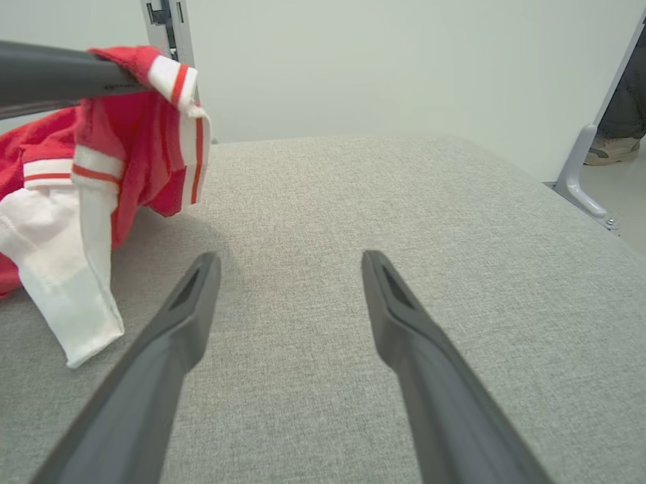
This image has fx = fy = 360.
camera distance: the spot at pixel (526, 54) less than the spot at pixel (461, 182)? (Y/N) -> N
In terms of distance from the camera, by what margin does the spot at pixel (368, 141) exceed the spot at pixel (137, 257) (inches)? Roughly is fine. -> 9 inches
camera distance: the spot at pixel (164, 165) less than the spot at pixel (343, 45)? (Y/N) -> Y
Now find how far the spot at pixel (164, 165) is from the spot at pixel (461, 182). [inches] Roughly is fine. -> 12 inches
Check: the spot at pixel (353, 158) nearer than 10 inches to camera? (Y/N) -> N
